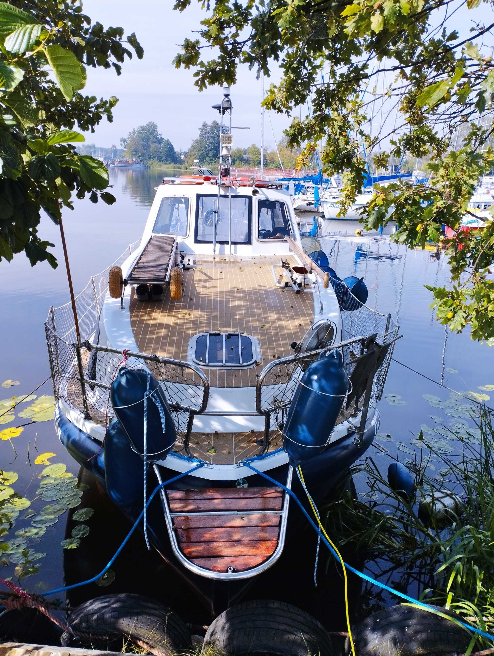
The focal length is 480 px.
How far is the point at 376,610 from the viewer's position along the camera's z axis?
4711 millimetres

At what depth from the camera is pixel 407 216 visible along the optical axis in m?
4.13

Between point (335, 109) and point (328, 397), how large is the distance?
11.7ft

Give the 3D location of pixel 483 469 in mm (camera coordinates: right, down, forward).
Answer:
(2504, 1493, 5027)

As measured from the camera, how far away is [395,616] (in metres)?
3.55

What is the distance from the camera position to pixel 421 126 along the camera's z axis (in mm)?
5418

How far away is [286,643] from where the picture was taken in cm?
337

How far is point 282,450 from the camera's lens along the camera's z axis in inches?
163

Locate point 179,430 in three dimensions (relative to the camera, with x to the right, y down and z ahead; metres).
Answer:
(-0.63, 0.95, 4.38)

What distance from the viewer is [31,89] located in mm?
3717

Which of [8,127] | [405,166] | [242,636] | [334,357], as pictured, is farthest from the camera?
[405,166]

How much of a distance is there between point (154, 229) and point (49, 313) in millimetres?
3791

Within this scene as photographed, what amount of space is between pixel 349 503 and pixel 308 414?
207 cm

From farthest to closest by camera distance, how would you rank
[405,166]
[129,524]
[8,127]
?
[405,166] > [129,524] > [8,127]

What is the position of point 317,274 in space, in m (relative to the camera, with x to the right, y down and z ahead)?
(1.00, -0.76, 6.75)

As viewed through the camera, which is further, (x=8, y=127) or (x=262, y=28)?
(x=262, y=28)

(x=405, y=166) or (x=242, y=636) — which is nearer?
(x=242, y=636)

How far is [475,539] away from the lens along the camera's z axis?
4.08 m

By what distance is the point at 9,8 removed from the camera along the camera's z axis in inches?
81.4

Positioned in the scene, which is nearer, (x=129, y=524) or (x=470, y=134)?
(x=470, y=134)

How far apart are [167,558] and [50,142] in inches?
132

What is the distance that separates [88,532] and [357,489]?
11.2 feet

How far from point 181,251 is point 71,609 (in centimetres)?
534
